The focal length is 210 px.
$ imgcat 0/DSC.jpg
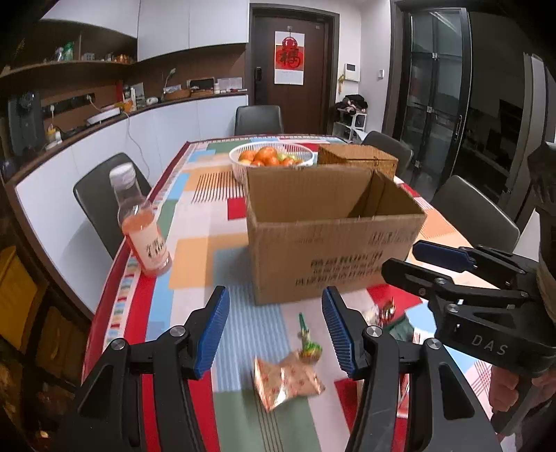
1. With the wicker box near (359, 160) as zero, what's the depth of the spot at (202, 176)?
approximately 0.096 m
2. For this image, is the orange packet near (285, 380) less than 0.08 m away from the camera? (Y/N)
N
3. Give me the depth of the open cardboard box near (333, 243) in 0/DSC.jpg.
approximately 0.232 m
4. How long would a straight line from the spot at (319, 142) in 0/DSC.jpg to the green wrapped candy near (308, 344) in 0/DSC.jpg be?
approximately 1.027 m
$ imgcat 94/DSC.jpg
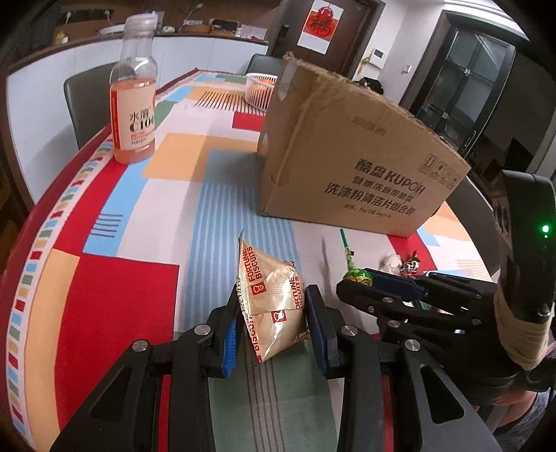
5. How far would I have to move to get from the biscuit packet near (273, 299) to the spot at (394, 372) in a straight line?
approximately 0.063 m
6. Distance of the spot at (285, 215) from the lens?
approximately 0.224 m
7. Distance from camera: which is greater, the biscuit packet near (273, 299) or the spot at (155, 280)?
the spot at (155, 280)
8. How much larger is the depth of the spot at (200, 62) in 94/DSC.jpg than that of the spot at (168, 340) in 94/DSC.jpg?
approximately 1.159 m
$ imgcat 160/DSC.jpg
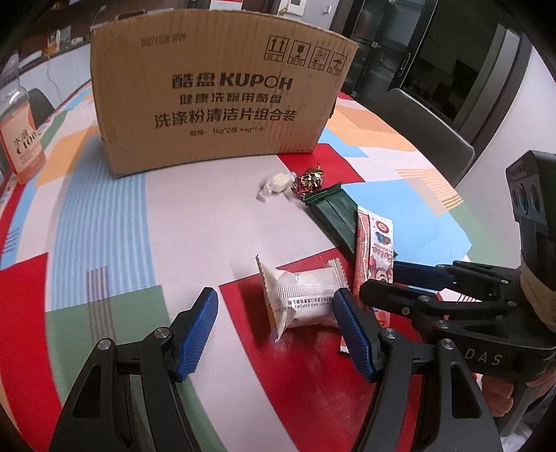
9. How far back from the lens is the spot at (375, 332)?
approximately 0.075 m
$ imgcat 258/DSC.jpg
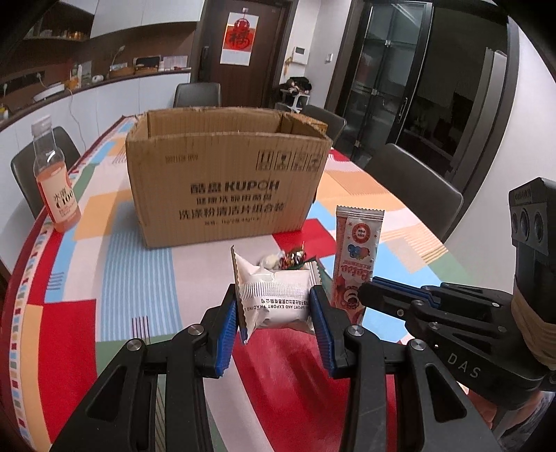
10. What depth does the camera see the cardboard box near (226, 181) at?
approximately 0.222 m
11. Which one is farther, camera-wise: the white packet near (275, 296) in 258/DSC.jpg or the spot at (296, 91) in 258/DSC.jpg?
the spot at (296, 91) in 258/DSC.jpg
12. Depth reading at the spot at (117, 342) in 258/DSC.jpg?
approximately 0.154 m
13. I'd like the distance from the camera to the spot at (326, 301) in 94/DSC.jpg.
approximately 0.180 m
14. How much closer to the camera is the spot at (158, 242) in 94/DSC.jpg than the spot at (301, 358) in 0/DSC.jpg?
0.063 m
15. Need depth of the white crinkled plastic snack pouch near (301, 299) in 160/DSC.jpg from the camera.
approximately 0.109 m
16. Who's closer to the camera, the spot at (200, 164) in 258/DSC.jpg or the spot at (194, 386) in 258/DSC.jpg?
the spot at (194, 386) in 258/DSC.jpg
